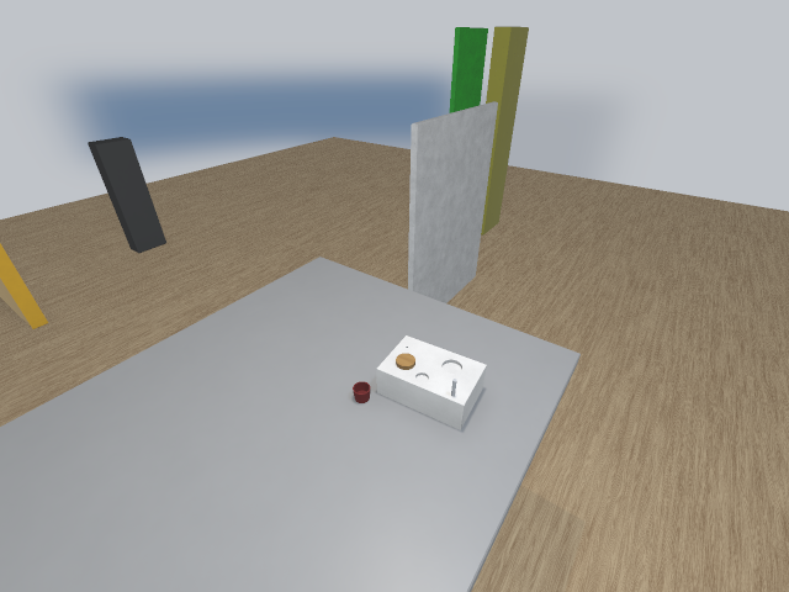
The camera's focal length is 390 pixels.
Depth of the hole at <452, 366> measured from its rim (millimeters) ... 7
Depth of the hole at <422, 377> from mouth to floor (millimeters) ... 5
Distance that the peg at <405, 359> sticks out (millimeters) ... 8
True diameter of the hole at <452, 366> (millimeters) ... 34
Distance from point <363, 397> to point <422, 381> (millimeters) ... 105
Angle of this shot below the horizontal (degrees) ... 33
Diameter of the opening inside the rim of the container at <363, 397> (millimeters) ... 26
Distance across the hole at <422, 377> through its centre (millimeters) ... 22
